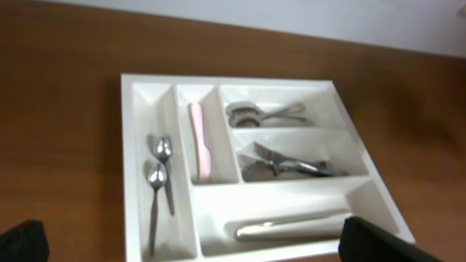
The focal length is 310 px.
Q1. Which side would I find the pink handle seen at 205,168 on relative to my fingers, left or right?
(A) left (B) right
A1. B

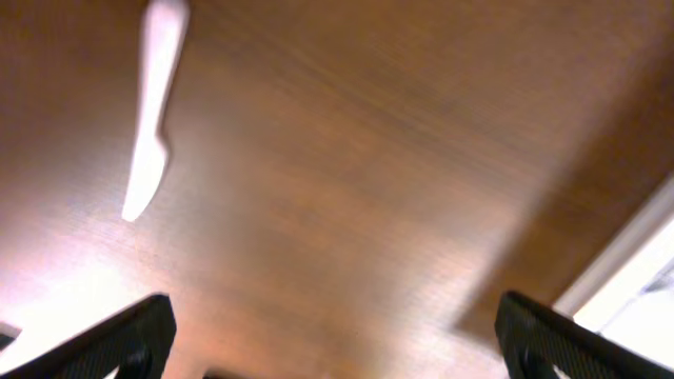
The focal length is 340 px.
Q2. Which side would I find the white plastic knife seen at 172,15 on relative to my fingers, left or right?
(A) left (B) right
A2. A

